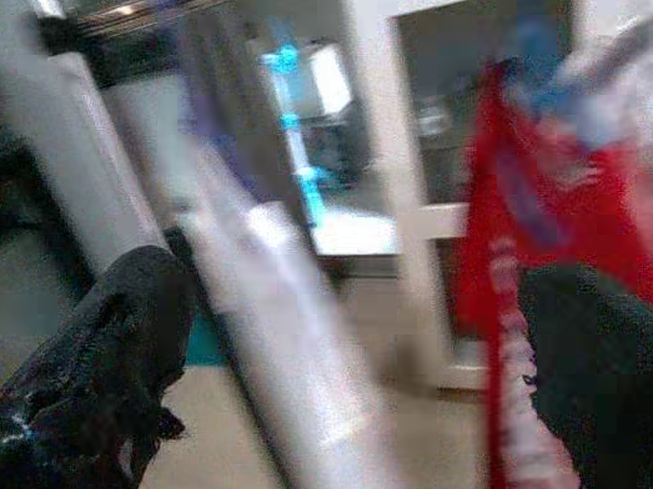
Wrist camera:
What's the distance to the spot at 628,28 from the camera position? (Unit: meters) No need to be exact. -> roughly 0.27m
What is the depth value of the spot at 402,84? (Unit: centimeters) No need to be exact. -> roughly 76cm
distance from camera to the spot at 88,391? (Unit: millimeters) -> roughly 65mm
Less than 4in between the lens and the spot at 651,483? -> yes
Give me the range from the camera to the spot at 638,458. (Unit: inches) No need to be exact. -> roughly 3in
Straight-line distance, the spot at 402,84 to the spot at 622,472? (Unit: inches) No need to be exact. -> roughly 29in
